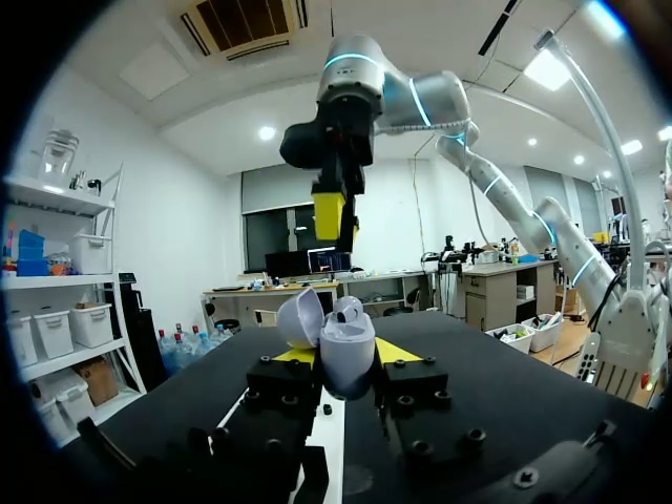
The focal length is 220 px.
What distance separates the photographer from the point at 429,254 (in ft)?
7.905

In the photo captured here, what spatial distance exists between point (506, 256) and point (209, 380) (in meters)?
2.856

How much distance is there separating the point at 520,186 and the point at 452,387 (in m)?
4.239

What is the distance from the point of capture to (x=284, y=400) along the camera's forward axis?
2.64 inches

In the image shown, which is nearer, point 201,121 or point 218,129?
point 201,121

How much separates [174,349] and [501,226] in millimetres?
4265

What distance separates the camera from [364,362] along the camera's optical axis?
9.4 centimetres

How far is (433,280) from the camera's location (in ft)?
8.346

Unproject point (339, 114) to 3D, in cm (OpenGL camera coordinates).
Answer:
(-0.8, 16.4, -21.8)

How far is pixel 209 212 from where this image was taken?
8.410ft

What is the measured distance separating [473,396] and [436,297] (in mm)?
2482

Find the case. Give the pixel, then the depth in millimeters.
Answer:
(349,352), 92 millimeters

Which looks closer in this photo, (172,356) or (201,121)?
(172,356)

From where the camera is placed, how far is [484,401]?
19.8 centimetres

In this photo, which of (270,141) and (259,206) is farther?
(259,206)

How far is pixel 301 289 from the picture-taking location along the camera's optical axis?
2.208 metres

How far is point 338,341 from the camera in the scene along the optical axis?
0.093 metres

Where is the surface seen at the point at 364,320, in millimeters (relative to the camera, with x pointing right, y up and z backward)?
(9, -32, -106)
